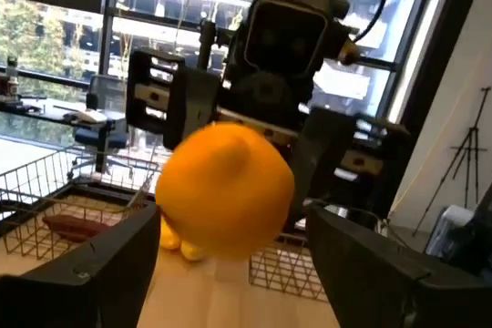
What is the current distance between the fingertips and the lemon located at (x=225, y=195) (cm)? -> 1.8
